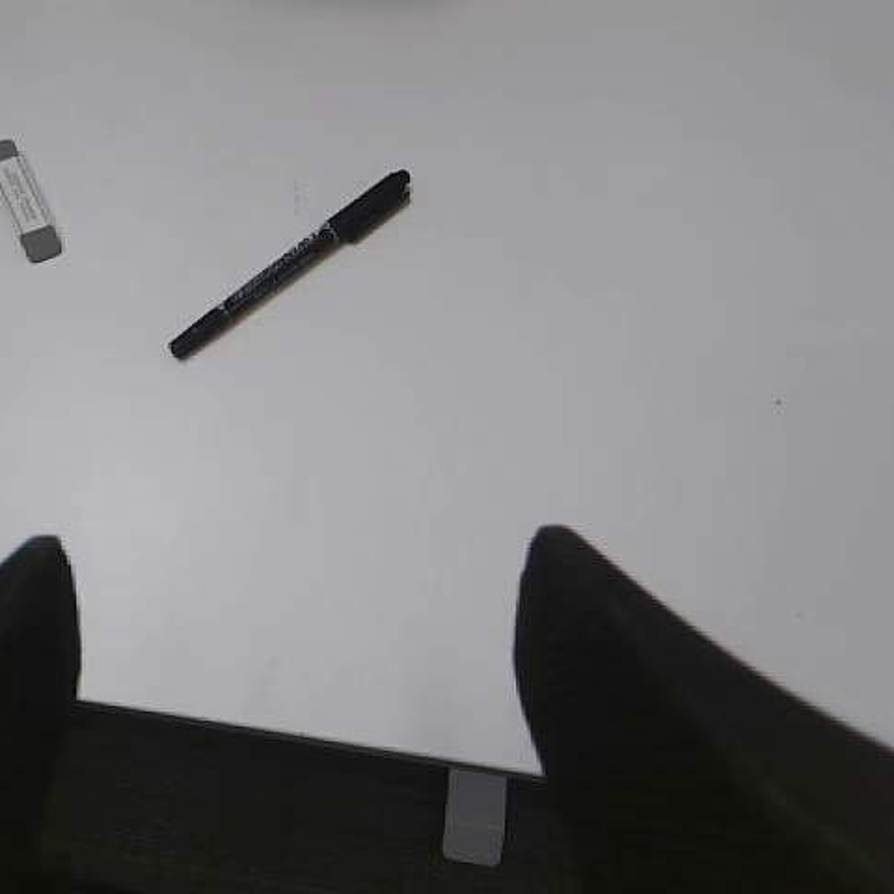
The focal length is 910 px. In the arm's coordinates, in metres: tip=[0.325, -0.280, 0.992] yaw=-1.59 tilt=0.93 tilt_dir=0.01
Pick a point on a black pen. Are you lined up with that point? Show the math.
Black pen: at (380, 200)
Where the gripper would land if lowered straight down: (315, 789)
Offset right in the image ≈ 0.032 m
Offset up in the image ≈ 0.242 m
Image right, in the arm's axes = (cos(yaw), sin(yaw)) = (cos(-1.59), sin(-1.59)) = (-0.019, -1.000)
Image up, in the arm's axes = (-sin(yaw), cos(yaw)) = (1.000, -0.019)
Move = offset right × image right + offset up × image up = 0.032 × (-0.019, -1.000) + 0.242 × (1.000, -0.019) = (0.241, -0.037) m
New position = tip + move = (0.325, -0.280) + (0.241, -0.037) = (0.566, -0.317) m
Distance to move = √(0.241² + (-0.037)²) = 0.244 m
Lined up (within 0.02 m)? 0.244 ≥ 0.02, so no
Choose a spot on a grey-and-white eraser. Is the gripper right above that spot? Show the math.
Grey-and-white eraser: at (34, 222)
Where the gripper would land if lowered straight down: (315, 789)
Offset right in the image ≈ -0.119 m
Offset up in the image ≈ 0.230 m
Image right, in the arm's axes = (cos(yaw), sin(yaw)) = (cos(-1.59), sin(-1.59)) = (-0.019, -1.000)
Image up, in the arm's axes = (-sin(yaw), cos(yaw)) = (1.000, -0.019)
Move = offset right × image right + offset up × image up = -0.119 × (-0.019, -1.000) + 0.230 × (1.000, -0.019) = (0.232, 0.115) m
New position = tip + move = (0.325, -0.280) + (0.232, 0.115) = (0.557, -0.165) m
Distance to move = √(0.232² + 0.115²) = 0.259 m
Lined up (within 0.02 m)? 0.259 ≥ 0.02, so no
